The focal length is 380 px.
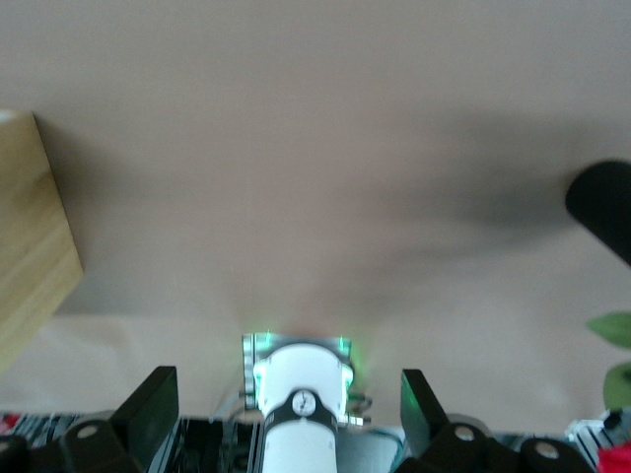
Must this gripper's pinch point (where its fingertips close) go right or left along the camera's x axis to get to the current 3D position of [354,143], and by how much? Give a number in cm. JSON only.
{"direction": "right", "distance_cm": 5.7}

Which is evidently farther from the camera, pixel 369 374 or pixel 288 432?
pixel 369 374

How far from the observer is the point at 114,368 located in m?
0.723

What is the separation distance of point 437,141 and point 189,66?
1.029 ft

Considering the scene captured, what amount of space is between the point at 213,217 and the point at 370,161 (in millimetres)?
233

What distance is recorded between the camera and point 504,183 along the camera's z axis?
1.703 ft

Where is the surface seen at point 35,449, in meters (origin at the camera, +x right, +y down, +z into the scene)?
(-0.078, 0.059, 0.105)

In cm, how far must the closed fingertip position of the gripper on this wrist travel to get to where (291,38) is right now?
38.4

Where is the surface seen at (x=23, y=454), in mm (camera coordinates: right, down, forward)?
(-78, 57, 100)

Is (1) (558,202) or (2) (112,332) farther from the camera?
(2) (112,332)

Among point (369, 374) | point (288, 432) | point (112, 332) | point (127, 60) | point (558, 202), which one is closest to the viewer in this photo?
point (127, 60)

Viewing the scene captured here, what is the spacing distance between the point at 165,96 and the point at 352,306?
0.418 m

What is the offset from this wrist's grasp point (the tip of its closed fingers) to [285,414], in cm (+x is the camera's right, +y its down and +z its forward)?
(-4.0, 21.6, 43.0)

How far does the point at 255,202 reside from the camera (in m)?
0.532

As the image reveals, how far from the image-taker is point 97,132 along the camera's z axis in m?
0.478

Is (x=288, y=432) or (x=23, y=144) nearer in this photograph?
(x=23, y=144)

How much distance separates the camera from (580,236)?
0.565 m

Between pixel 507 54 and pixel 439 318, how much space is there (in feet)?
1.359

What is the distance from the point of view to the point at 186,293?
62.3 cm

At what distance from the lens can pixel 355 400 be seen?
0.777 m

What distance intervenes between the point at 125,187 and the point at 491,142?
0.490m

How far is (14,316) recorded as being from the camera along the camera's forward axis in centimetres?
45.3

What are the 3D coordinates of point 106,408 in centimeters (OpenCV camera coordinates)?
(-44.3, 35.8, 79.3)

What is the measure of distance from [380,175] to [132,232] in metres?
0.366

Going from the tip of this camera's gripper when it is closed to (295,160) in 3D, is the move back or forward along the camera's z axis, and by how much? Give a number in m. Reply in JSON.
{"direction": "forward", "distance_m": 0.335}

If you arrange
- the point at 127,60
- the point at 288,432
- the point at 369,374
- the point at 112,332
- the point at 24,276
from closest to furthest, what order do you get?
the point at 127,60, the point at 24,276, the point at 288,432, the point at 112,332, the point at 369,374

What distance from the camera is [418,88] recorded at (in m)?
0.452
